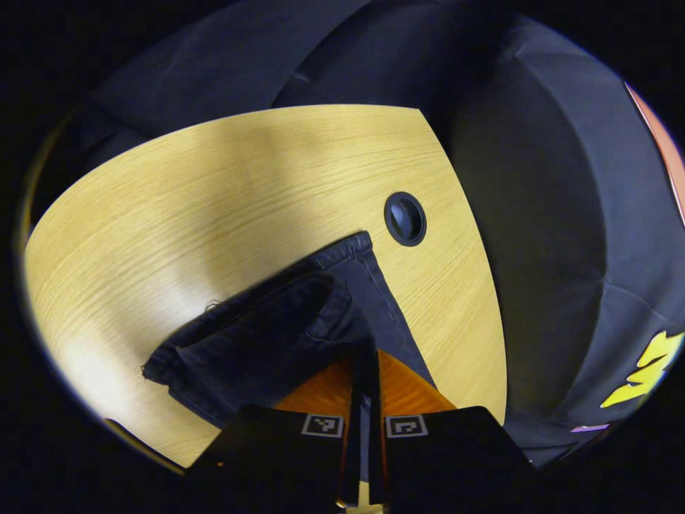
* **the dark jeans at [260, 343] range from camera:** 12.5 centimeters.
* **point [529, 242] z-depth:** 24.6 centimeters.
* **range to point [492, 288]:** 32.7 centimeters.
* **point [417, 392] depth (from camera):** 8.7 centimeters.
